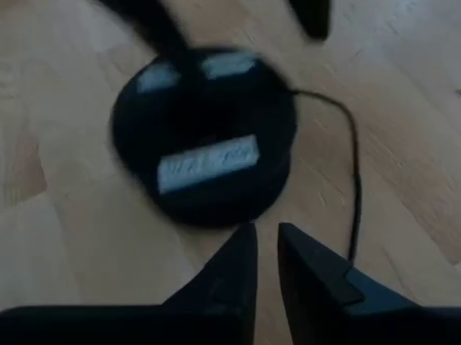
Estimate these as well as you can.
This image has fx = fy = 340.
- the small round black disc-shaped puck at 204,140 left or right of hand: left
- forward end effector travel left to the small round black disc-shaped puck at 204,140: 20 millimeters
